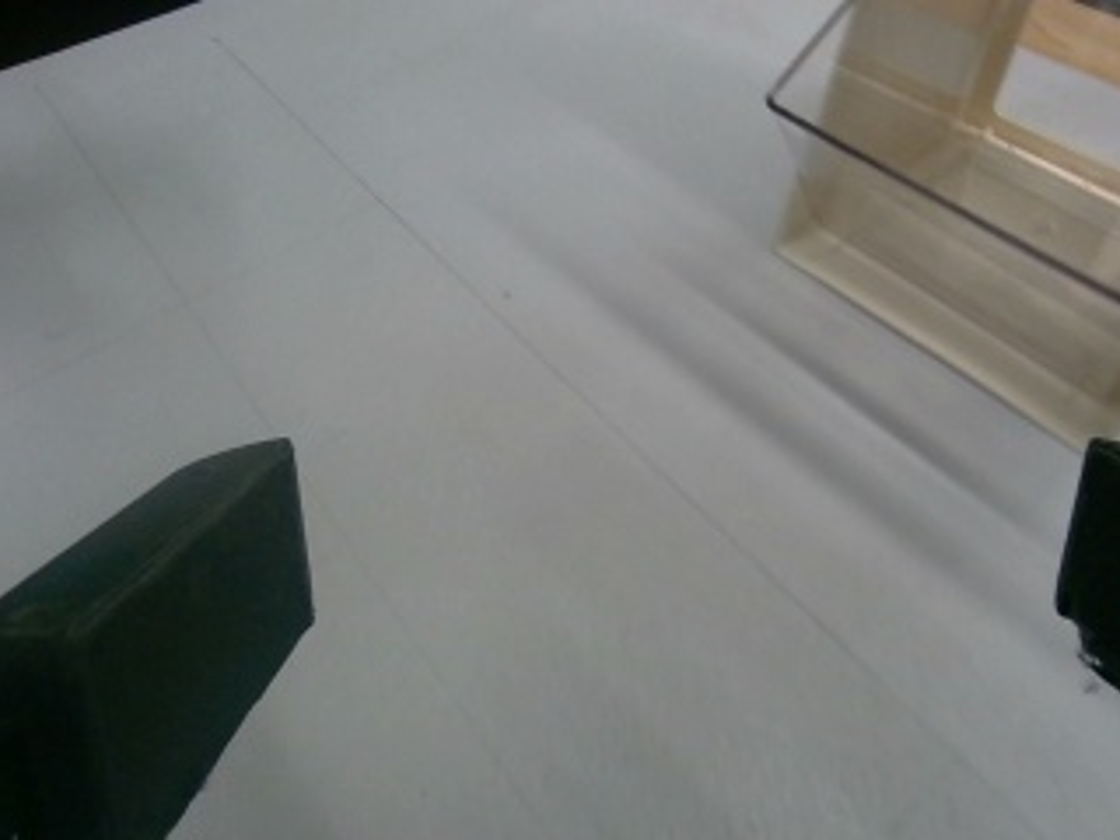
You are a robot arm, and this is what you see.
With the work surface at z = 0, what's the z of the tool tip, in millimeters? 117
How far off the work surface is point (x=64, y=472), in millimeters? 0
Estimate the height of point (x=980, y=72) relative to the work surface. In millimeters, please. 30
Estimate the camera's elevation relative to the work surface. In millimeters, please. 213
